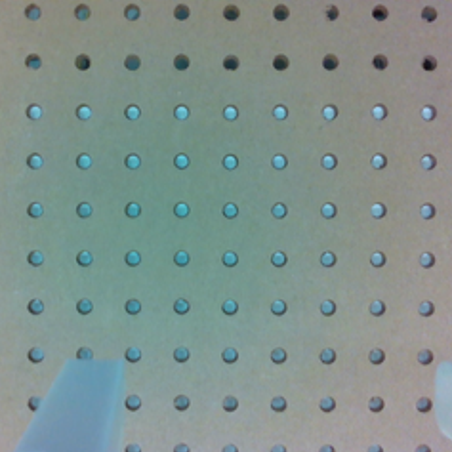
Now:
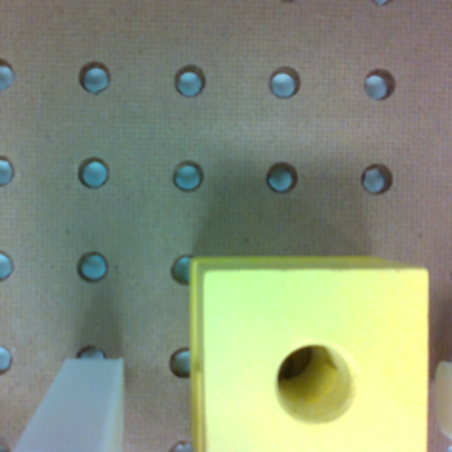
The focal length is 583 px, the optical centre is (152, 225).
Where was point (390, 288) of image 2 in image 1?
out of view
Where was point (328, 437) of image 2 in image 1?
out of view
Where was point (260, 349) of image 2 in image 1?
out of view
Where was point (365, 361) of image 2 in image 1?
out of view
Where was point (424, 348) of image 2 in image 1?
out of view
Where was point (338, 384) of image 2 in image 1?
out of view
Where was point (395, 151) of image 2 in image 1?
out of view
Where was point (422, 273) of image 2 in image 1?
out of view
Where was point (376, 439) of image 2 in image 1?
out of view
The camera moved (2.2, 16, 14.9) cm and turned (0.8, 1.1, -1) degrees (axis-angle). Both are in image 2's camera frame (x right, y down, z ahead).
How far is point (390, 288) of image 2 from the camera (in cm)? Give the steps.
Same point in image 1: out of view, so can't triangulate
Depth by eye ~ 12.5 cm
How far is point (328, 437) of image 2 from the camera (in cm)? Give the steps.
Same point in image 1: out of view, so can't triangulate
Depth by eye ~ 12.6 cm
